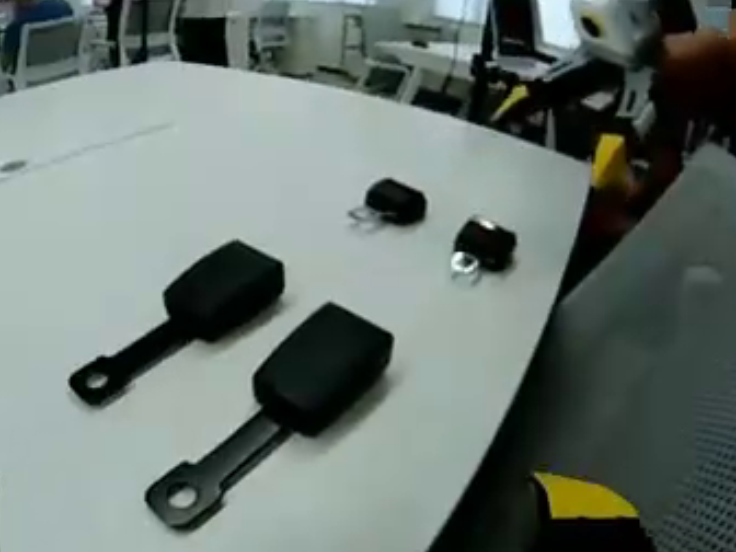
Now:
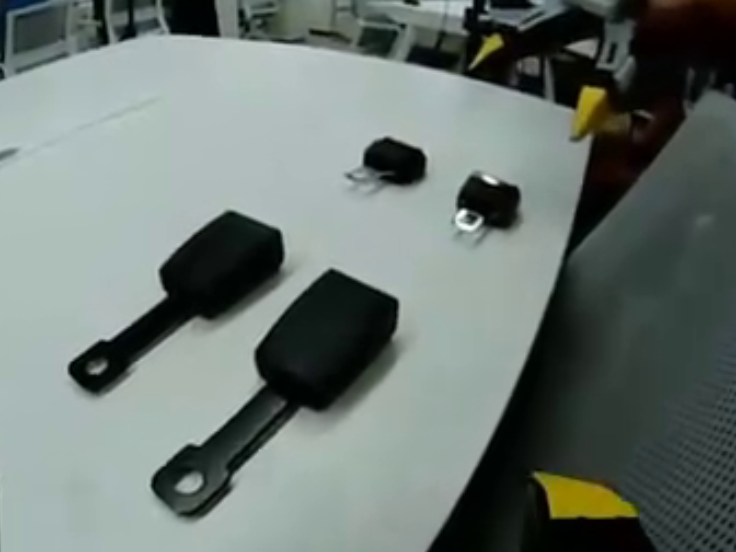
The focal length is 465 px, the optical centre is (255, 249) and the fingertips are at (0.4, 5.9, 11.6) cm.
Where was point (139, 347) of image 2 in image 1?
[139, 365]
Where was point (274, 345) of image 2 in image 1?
[271, 372]
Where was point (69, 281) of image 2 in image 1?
[72, 296]
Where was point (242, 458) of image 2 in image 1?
[234, 478]
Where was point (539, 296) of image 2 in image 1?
[529, 339]
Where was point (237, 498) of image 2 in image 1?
[228, 514]
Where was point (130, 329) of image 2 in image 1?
[131, 348]
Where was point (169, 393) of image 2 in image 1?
[167, 411]
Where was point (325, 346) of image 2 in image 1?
[319, 376]
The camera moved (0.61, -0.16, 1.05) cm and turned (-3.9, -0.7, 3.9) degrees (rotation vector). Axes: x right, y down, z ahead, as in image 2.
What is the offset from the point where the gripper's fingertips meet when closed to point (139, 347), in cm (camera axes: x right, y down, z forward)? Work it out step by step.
In image 1: (139, 365)
Lens distortion: small
Without the rotation = (139, 365) rotated by (3.9, 0.7, -3.9) degrees = (154, 339)
Disparity in x = 154 - 139 = 15 px
Pixels from centre = 154 - 255 = -101 px
Depth = (focal length * move right - pixels from centre * move ahead) / disparity = (465 * 0.61 - (-101) * 1.05) / 15 = (283.65 - (-106.05)) / 15 = 389.7 / 15 = 26.0 cm
Right of the camera: about -6.8 cm
Down from the camera: about 5.7 cm
From the fingertips = (right, down, depth) - fingertips = (-6.8, 5.7, 26.0) - (0.4, 5.9, 11.6) = (-7.2, -0.2, 14.4) cm
Is that point where the fingertips would close? no
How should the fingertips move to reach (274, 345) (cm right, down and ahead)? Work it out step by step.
In image 1: (271, 372)
Lens distortion: too large to triangulate
Depth: about 22.9 cm
Right of the camera = (x - centre x) * depth / focal length = (274 - 255) * 22.9 / 465 = 0.9 cm
Down from the camera = (y - centre y) * depth / focal length = (345 - 249) * 22.9 / 465 = 4.7 cm
From the fingertips = (right, down, depth) - fingertips = (0.9, 4.7, 22.9) - (0.4, 5.9, 11.6) = (0.5, -1.2, 11.3) cm
Is that point where the fingertips would close? no
